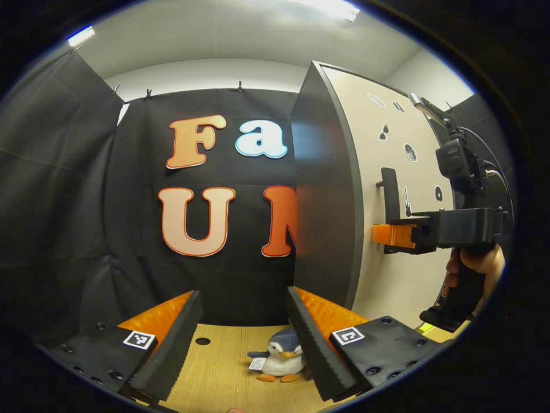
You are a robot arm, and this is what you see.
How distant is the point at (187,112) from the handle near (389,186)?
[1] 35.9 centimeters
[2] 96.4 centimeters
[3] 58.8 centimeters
2
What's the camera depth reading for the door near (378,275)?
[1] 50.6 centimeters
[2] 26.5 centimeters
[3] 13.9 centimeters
2
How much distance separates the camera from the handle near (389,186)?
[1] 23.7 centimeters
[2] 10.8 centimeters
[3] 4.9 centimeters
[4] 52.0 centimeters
1
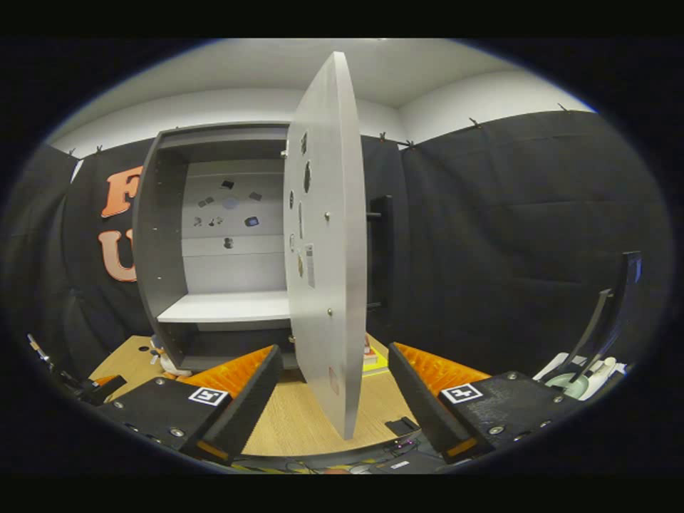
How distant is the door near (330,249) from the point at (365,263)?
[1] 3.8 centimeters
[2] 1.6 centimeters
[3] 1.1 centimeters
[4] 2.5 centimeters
1
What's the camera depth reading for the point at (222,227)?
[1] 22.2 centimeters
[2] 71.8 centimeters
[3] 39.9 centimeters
2
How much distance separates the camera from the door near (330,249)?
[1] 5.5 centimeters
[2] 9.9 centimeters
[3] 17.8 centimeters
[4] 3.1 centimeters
3
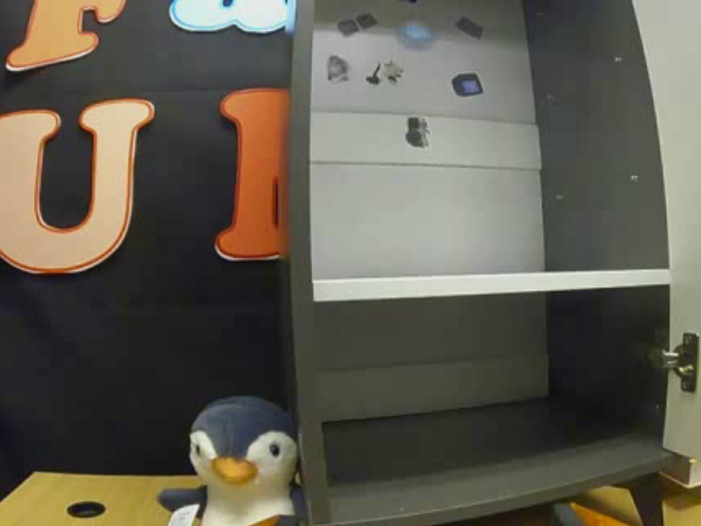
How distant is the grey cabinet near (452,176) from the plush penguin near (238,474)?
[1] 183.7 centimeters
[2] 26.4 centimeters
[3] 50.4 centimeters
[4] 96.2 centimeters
3
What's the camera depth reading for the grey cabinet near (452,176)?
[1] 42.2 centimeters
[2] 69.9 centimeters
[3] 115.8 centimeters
2
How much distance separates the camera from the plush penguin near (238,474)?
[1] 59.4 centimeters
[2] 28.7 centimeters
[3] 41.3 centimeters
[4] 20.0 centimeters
3
